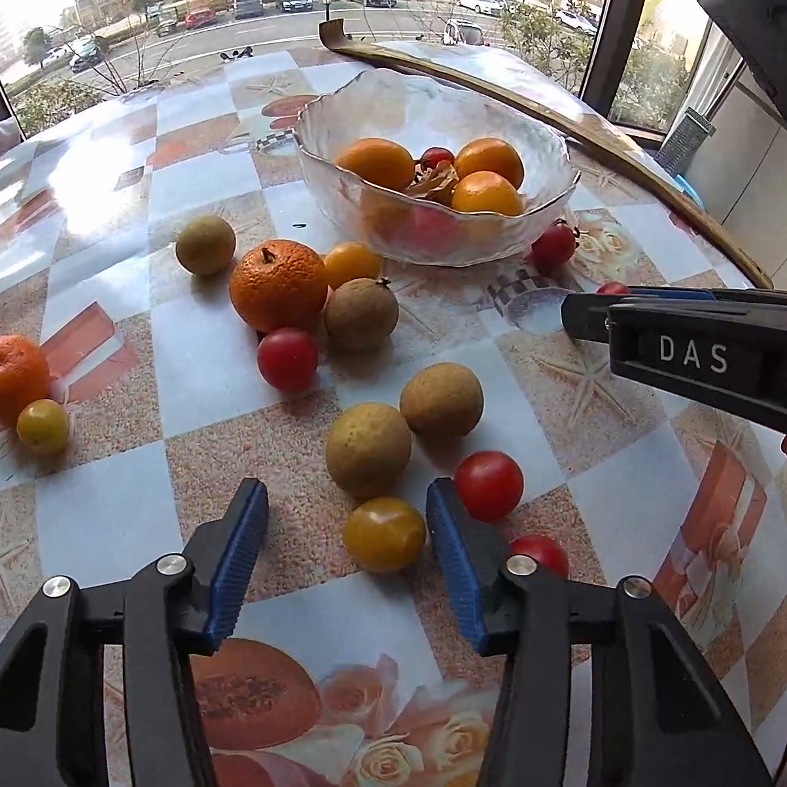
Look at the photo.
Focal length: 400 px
| the red cherry tomato at (286, 357) grasp width | 0.020 m |
